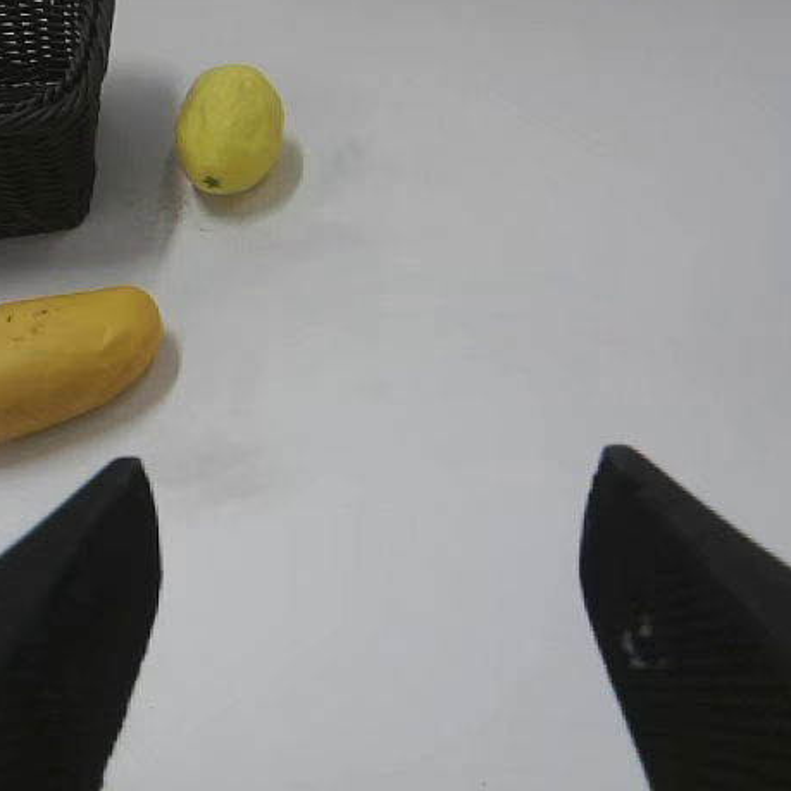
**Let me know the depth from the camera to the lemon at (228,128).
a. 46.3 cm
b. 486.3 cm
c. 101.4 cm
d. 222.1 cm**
a

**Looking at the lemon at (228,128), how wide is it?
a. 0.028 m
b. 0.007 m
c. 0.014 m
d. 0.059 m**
d

